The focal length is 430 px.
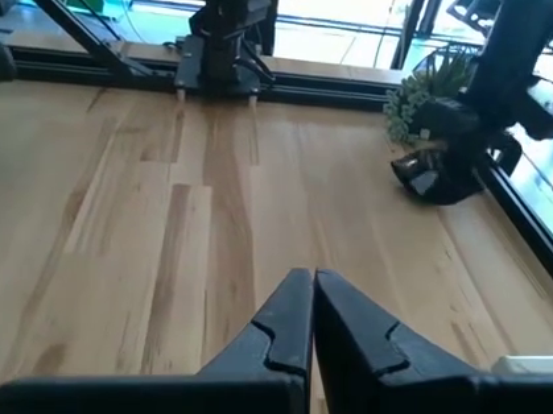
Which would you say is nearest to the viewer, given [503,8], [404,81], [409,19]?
[503,8]

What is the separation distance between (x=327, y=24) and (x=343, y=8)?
6.31 inches

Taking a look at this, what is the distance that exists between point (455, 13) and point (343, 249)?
328.3cm

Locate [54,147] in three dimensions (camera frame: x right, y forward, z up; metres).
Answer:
(-0.267, 0.510, 0.072)

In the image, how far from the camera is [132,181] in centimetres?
48.2

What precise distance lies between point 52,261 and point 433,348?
389mm

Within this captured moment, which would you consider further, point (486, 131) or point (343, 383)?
point (486, 131)

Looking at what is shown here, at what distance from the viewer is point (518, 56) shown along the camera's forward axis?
445 millimetres

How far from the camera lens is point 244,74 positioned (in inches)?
26.41

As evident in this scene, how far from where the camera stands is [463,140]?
49.6 cm

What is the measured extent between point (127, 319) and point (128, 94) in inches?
15.77

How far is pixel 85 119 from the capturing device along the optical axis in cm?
56.4

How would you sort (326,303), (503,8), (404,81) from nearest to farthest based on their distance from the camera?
(326,303)
(503,8)
(404,81)

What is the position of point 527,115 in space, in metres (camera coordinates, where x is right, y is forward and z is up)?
(0.267, 0.454, 0.098)

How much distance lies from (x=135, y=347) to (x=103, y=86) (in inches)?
17.77

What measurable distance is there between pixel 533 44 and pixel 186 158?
40.0 cm

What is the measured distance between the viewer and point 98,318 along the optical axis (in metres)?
0.34

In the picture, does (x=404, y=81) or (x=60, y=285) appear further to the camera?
(x=404, y=81)

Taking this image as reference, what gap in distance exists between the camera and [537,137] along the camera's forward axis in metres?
0.45

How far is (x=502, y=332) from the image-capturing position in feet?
1.28

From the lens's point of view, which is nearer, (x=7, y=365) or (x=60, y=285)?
(x=7, y=365)

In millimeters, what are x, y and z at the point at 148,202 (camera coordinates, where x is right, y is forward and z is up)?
(-138, 459, 5)

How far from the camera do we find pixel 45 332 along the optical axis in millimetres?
327
